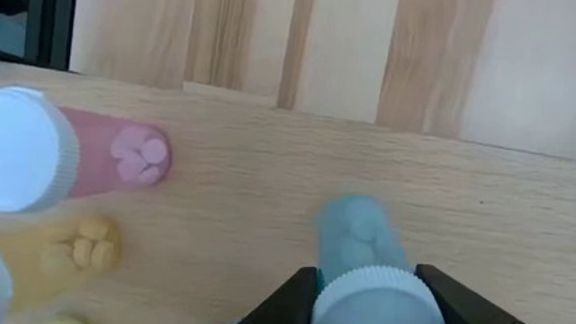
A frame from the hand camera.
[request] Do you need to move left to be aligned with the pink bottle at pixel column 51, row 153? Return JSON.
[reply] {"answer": true}
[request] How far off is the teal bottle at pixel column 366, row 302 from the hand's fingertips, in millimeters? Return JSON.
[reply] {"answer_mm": 31}
